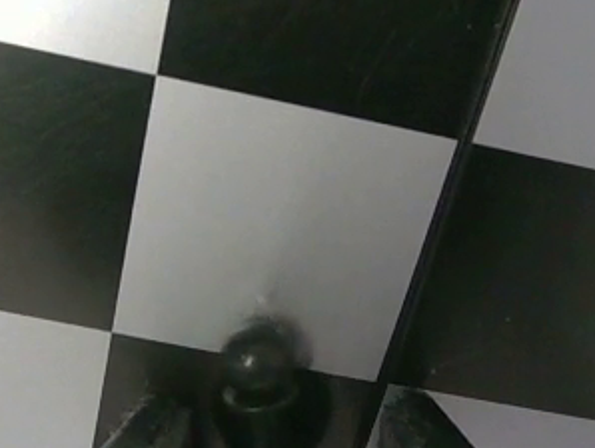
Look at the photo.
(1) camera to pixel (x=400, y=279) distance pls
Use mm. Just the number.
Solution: 88
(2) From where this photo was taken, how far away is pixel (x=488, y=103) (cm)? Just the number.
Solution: 8
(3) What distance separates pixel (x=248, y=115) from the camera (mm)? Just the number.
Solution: 79
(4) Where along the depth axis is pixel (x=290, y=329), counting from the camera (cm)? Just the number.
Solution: 9
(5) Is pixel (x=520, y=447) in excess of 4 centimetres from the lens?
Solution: yes
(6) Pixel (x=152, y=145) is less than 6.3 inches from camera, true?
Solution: yes
